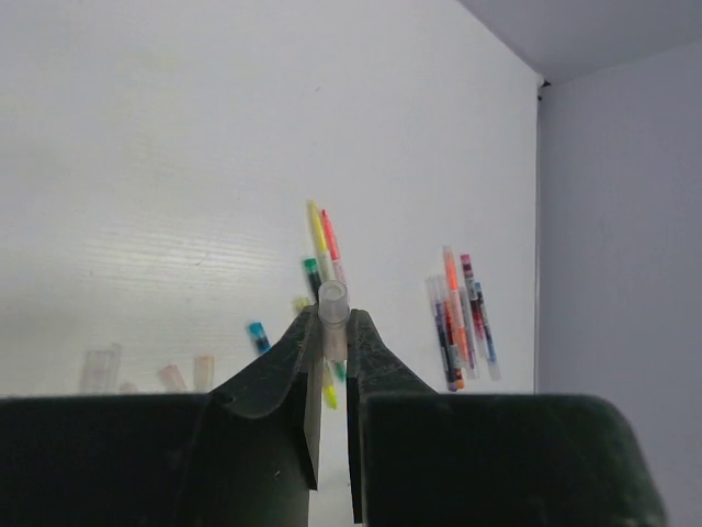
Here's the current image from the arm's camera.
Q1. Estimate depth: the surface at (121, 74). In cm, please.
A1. 26.6 centimetres.

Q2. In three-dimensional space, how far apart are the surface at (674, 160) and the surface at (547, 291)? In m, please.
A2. 0.260 metres.

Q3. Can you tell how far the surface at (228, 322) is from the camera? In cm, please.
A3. 31.4 centimetres.

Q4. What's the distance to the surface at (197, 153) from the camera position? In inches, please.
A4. 11.8 inches.

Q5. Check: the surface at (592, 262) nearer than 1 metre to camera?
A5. Yes.

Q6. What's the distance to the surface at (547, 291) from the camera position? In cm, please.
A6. 72.3 centimetres.

